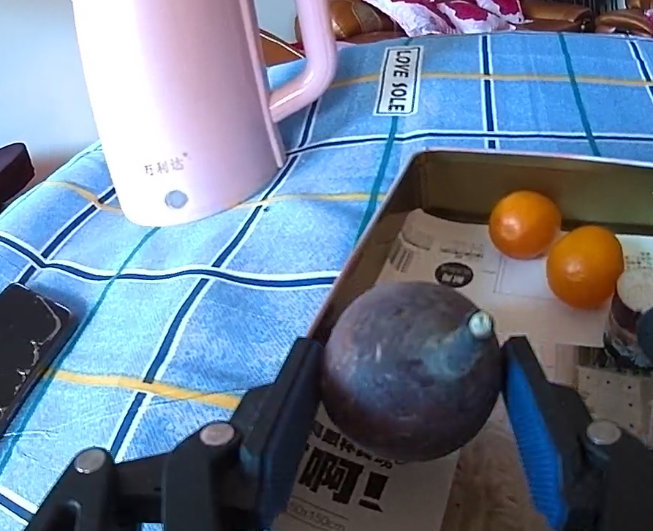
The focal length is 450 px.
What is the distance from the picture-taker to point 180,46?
24.9 cm

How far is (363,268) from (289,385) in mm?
86

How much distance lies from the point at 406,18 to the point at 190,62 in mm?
2108

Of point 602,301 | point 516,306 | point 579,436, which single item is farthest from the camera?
point 516,306

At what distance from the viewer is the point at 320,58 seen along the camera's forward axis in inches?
11.76

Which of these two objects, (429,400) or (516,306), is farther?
(516,306)

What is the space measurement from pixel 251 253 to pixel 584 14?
355.5 centimetres

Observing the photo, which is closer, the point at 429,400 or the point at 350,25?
the point at 429,400

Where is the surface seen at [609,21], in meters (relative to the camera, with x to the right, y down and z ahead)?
(2.000, -1.793, 2.420)

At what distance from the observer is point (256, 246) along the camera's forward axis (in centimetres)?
26.2

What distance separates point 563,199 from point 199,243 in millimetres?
216

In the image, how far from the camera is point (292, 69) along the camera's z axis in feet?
1.423

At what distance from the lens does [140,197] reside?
29.8 cm

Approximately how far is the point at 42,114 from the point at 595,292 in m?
2.217

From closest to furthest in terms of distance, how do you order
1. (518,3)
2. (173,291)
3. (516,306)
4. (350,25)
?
(516,306) → (173,291) → (350,25) → (518,3)

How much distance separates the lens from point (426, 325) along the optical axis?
100mm

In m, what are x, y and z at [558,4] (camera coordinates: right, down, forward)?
(1.722, -2.033, 2.689)

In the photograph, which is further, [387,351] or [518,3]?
[518,3]

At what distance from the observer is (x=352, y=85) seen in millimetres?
382

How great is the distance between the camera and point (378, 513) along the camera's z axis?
129 mm

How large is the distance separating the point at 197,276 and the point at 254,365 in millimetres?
74

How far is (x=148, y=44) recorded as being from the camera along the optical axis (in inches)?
9.52

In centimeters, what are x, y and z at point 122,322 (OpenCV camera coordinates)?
(-11.4, 3.2, 22.8)
